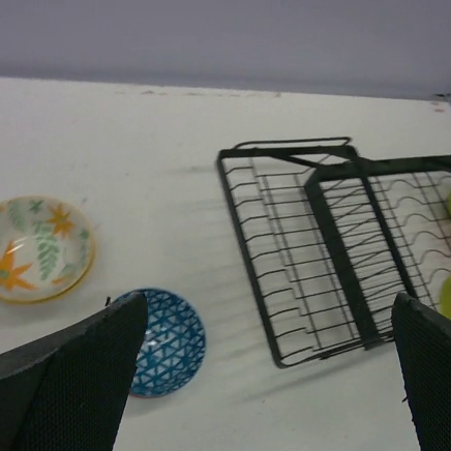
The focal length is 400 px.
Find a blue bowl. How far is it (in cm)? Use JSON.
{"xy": [171, 354], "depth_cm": 47.4}
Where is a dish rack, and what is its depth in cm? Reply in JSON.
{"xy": [327, 299], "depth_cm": 60.3}
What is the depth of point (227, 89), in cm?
70.4
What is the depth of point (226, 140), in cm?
65.7
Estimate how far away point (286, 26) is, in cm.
64.8
